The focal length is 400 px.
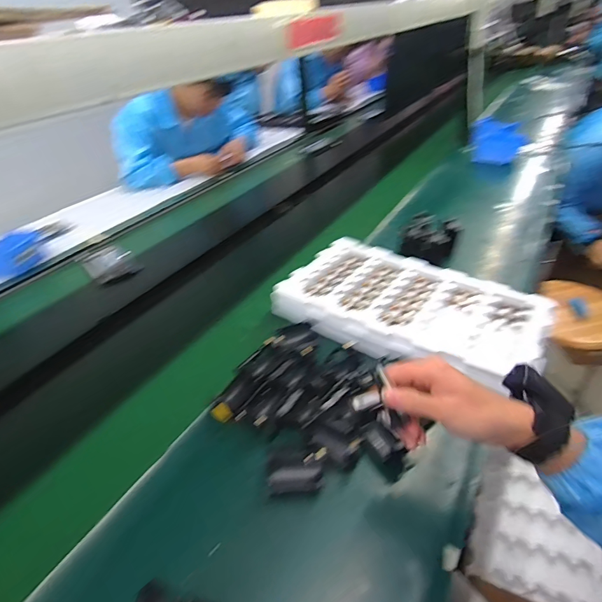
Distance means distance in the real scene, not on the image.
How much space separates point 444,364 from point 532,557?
69.2cm

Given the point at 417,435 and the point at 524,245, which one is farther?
the point at 524,245

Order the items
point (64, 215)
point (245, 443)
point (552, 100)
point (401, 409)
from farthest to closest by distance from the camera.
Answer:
point (552, 100), point (64, 215), point (245, 443), point (401, 409)

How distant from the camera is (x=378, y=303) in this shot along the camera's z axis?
27.49 inches

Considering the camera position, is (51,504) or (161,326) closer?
(51,504)

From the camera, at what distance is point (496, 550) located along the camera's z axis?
0.826 meters

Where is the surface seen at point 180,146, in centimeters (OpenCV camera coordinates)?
(-45.0, -57.9, 149.5)

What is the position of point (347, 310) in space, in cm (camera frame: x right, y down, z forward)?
(8.1, 1.6, 69.1)

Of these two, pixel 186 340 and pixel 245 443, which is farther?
pixel 186 340

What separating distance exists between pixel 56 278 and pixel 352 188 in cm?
145.0

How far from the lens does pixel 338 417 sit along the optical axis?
527 mm

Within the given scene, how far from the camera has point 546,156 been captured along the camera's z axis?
50.76 inches

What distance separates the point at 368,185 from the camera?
6.532 ft

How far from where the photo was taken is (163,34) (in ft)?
1.304

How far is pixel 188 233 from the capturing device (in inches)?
44.91

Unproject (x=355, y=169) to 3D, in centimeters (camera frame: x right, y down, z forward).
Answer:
(26.8, -64.7, 197.1)

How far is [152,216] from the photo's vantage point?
3.825 ft

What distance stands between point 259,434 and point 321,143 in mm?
1520

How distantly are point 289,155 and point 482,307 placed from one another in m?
1.228

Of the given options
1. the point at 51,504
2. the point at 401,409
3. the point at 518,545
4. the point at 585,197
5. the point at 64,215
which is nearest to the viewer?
the point at 401,409

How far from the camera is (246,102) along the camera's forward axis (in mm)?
2106

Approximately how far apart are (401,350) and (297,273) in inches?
10.01

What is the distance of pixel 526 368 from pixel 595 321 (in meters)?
0.881
